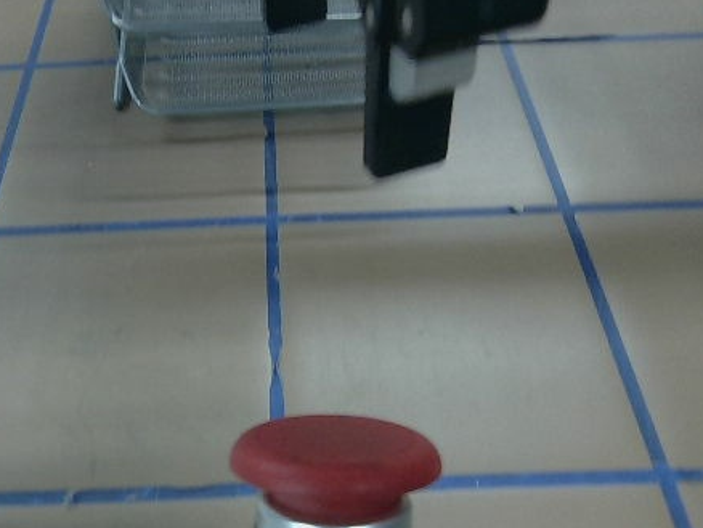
Operator: Tell me the actual length of the red cap. I need it in inches. Format: JSON
Robot: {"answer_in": 1.4}
